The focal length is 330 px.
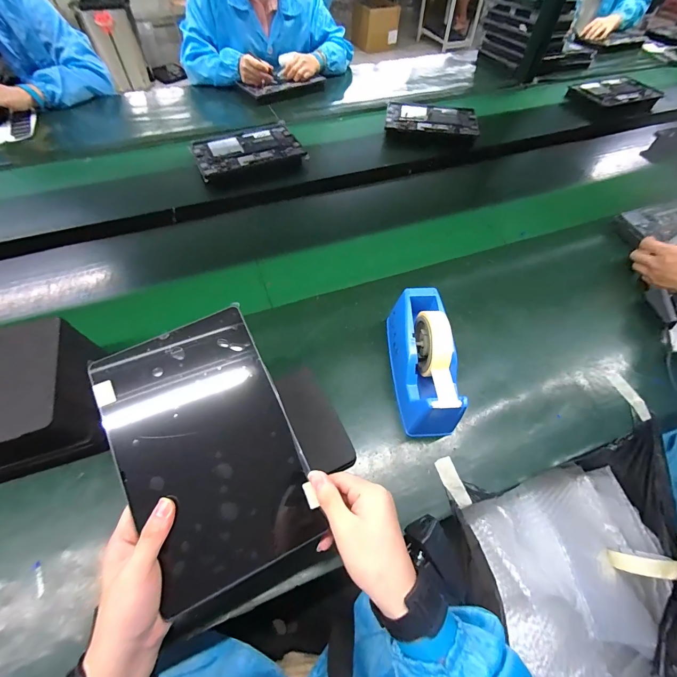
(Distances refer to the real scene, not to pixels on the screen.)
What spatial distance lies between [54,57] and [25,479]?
1.208 m

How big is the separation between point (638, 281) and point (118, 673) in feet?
3.066

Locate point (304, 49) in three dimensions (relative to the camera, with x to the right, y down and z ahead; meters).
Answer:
(-0.115, -0.969, 1.121)

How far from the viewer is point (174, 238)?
71.9 centimetres

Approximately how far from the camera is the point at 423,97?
3.673ft

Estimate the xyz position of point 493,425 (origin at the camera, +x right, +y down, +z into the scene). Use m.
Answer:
(0.229, 0.128, 0.492)

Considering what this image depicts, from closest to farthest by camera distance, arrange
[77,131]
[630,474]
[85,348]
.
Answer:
[85,348] → [630,474] → [77,131]

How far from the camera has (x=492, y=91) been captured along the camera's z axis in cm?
117.2

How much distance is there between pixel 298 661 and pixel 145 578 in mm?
305

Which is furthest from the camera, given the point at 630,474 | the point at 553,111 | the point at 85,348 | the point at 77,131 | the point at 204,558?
the point at 553,111

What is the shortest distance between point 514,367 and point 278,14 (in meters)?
1.248

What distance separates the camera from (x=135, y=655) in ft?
0.901

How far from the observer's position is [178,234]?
0.718 meters

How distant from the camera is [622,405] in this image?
19.94 inches

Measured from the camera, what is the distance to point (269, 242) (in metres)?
0.825

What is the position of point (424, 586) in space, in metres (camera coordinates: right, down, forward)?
(0.072, 0.208, 0.281)

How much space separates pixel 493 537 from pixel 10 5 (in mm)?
1637

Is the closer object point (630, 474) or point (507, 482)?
point (507, 482)

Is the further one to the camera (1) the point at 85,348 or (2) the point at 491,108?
(2) the point at 491,108

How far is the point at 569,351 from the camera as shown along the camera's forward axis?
57.0cm

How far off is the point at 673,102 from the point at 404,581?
201.9 cm

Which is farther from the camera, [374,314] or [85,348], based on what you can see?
[374,314]

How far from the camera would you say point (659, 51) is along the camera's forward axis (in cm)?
136.7
